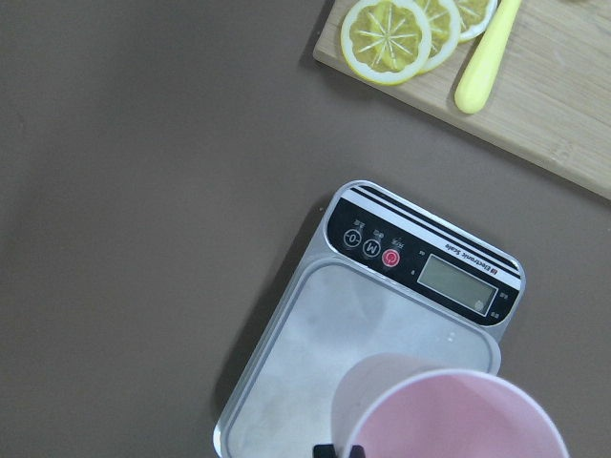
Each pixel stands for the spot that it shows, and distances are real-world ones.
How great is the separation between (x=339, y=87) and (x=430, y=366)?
0.196 metres

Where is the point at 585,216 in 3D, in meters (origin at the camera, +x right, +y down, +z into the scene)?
(0.208, -0.012, 0.329)

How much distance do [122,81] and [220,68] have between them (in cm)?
6.5

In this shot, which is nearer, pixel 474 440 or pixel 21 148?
pixel 474 440

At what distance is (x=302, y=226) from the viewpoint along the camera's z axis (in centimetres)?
30.9

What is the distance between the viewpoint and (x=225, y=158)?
302 millimetres

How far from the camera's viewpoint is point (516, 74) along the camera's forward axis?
0.996 feet

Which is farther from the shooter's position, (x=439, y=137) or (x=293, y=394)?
(x=439, y=137)

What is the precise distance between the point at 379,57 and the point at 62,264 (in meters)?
0.248

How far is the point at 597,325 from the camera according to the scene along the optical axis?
0.333m

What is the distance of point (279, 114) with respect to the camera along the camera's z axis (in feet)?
1.000

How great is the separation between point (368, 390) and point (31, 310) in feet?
0.762

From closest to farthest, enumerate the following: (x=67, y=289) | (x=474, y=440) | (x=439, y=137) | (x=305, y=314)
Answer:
(x=474, y=440) → (x=305, y=314) → (x=67, y=289) → (x=439, y=137)

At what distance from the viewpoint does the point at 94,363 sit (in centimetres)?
29.8

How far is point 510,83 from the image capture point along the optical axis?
0.303 metres

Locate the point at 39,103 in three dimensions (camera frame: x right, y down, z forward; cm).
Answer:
(-17.4, -8.4, 28.9)

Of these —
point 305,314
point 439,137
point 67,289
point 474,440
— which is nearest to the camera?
point 474,440

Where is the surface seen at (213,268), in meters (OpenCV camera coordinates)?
(-0.063, 0.025, 0.304)

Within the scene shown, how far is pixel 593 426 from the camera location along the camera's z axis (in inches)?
13.19

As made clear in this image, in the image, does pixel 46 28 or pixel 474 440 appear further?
pixel 46 28

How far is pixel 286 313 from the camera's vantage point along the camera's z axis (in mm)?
273

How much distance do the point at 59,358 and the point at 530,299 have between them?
1.092 feet
